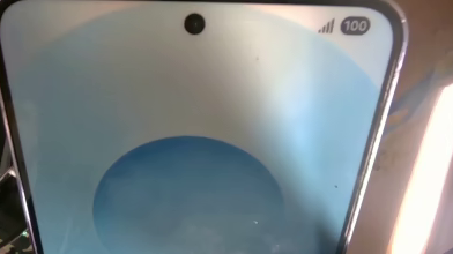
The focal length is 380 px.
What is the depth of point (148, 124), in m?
0.07
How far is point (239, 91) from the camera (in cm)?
6.6
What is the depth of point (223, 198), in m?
0.08
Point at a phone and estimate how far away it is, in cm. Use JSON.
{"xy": [194, 98], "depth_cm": 6.7}
